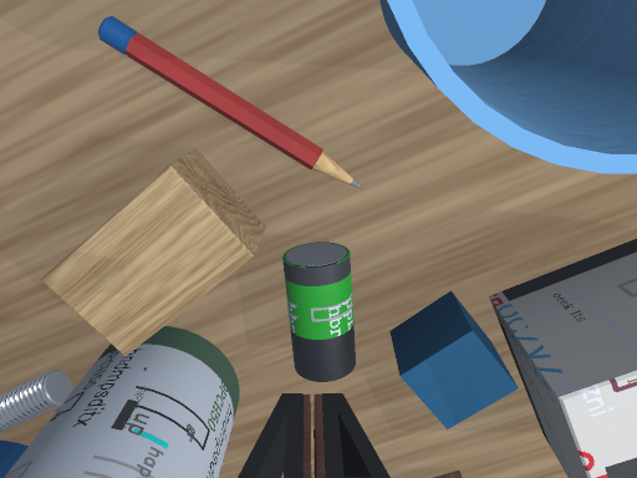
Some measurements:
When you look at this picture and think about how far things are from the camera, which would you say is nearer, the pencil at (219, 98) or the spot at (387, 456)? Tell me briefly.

The nearer one is the pencil at (219, 98).

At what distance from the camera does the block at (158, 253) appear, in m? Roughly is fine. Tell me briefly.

The camera is 0.16m from the block at (158, 253).

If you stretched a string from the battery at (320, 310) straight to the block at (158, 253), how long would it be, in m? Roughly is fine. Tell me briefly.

They're about 0.06m apart.

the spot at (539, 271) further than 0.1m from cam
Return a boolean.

true

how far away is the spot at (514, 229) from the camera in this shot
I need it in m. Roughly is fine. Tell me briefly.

That's 0.19m.

